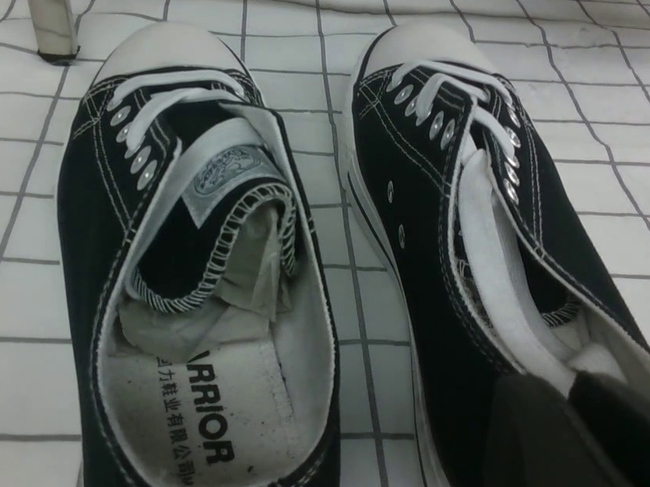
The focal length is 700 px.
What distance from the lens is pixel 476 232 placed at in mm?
228

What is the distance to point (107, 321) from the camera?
184mm

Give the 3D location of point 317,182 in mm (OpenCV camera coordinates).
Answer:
(-3, -29, 335)

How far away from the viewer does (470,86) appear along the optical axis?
0.29 metres

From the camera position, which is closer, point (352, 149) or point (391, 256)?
point (391, 256)

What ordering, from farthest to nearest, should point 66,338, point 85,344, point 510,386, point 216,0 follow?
point 216,0 > point 66,338 > point 85,344 > point 510,386

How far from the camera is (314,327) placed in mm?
206

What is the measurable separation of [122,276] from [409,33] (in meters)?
0.21

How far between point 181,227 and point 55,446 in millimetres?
88

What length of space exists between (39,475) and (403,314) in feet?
0.48

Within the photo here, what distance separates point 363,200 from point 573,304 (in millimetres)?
104

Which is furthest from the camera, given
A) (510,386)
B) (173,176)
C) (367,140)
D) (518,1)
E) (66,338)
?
(518,1)

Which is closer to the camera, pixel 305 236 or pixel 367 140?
pixel 305 236

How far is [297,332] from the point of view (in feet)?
0.72

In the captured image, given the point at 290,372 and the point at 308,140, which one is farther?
the point at 308,140

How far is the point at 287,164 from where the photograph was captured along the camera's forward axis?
0.660 feet

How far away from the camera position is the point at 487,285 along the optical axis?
226 mm

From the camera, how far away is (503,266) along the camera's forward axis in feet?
0.75

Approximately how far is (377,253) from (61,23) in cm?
21.1

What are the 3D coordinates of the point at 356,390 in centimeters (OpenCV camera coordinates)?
(1.1, 5.3, 25.4)

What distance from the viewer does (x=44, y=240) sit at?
0.943 feet

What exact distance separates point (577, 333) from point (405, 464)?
0.07 metres

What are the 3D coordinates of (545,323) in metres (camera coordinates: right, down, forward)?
(0.070, 0.025, 0.228)
